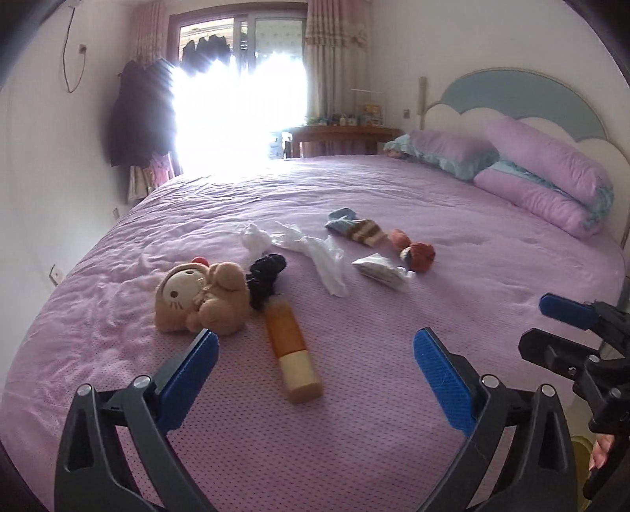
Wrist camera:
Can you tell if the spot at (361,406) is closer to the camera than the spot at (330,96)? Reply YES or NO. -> YES
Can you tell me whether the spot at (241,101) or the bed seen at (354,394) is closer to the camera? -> the bed seen at (354,394)
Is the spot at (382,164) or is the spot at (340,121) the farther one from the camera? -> the spot at (340,121)
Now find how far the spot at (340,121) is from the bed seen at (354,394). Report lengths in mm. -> about 2551 mm
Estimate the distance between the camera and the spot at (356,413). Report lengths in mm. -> about 166 mm
